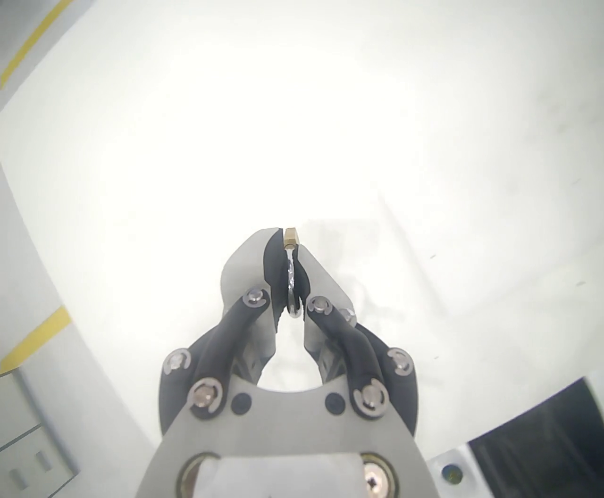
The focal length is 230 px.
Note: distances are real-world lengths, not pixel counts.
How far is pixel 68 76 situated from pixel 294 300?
0.355m

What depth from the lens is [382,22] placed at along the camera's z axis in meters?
0.175

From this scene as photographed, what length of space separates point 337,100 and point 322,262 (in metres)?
0.139

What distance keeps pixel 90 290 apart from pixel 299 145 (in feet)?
0.896

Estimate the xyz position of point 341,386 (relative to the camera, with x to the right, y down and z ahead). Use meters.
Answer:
(0.014, 0.039, 0.063)

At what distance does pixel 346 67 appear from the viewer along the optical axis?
0.183 meters

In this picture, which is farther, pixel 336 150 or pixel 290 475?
pixel 336 150

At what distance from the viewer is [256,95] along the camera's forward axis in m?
0.197

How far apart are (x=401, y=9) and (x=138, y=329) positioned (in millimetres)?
391

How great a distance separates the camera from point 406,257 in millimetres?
189

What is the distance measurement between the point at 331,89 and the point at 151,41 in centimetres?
19.0

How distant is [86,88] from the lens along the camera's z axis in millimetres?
223

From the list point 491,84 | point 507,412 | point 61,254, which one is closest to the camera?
point 491,84

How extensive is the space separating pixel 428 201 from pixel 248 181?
0.154 m

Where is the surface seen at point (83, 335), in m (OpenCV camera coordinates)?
(-0.243, 0.101, 0.247)

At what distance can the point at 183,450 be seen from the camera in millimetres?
48

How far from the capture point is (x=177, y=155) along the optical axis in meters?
0.213

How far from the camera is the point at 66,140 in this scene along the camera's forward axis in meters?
0.232

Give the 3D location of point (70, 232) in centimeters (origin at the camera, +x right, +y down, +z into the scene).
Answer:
(-25.0, -1.8, 23.9)

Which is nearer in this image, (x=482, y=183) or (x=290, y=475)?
(x=290, y=475)

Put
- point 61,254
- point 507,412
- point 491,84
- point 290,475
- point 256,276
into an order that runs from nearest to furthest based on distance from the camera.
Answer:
1. point 290,475
2. point 256,276
3. point 491,84
4. point 507,412
5. point 61,254

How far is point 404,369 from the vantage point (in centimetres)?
7.1

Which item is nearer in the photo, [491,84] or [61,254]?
[491,84]
